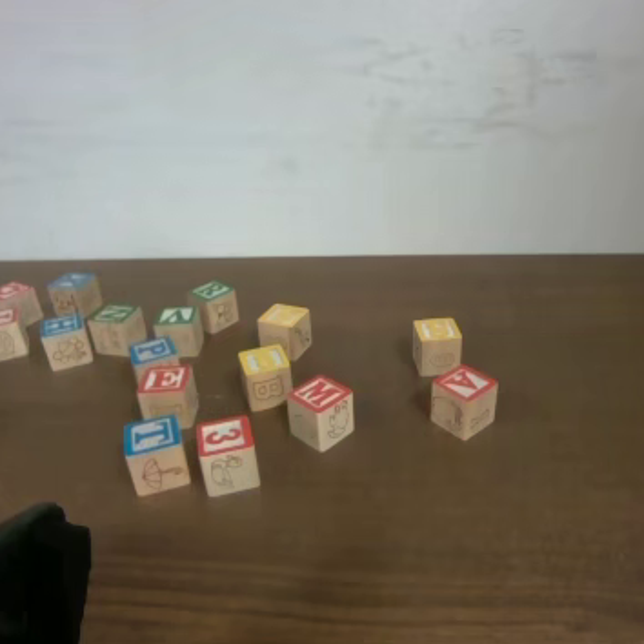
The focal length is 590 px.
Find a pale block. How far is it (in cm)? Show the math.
Pixel: (228, 461)
Edge pixels: (220, 421), (235, 492)
Size in pixels = sqrt((235 - 220)**2 + (492 - 421)**2) = 73 px
Real size ~ 4.1 cm
Depth = focal length * real size / size in pixels = 590 * 4.1 / 73 = 33.1 cm
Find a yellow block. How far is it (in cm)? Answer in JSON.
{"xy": [261, 361], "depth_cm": 39.9}
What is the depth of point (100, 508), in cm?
32.9
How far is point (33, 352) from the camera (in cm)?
47.5
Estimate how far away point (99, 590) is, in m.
0.282
